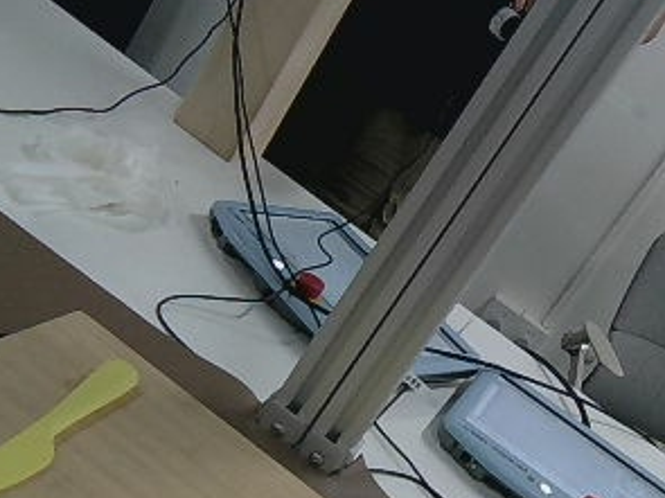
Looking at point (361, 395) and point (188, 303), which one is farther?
point (188, 303)

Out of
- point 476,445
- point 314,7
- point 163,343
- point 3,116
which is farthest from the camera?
point 314,7

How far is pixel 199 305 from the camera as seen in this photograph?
103.4 cm

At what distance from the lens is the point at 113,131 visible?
4.178 ft

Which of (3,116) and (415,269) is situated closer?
(415,269)

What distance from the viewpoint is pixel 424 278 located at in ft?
2.10

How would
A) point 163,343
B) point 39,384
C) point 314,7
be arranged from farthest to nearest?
point 314,7 → point 163,343 → point 39,384

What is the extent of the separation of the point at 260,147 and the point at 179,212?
270 millimetres

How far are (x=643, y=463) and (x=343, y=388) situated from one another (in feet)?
2.29

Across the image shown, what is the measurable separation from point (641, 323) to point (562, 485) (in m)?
1.15

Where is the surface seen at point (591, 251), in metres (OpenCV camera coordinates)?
(0.640, 0.003, 2.536)

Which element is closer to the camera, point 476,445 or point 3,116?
point 476,445

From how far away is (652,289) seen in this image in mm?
2078

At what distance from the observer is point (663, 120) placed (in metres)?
2.41

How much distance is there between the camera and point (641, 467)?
1.16 m

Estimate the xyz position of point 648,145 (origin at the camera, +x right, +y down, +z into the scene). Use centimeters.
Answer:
(74.9, -25.1, 243.2)

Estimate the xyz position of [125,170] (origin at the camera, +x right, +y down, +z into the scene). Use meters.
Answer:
(-0.210, -0.080, 1.125)

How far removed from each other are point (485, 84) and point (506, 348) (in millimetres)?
771

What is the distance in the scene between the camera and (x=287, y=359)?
1028mm

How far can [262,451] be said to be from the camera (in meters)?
0.67

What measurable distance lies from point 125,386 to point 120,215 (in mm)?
487

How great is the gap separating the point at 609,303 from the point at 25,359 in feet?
6.92

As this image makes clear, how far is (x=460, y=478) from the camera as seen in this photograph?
1001 millimetres
